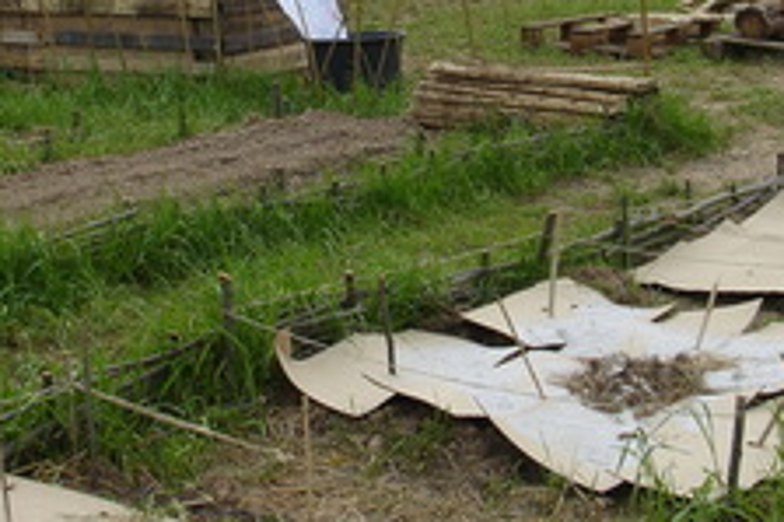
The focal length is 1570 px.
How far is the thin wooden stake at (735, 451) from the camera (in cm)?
455.5
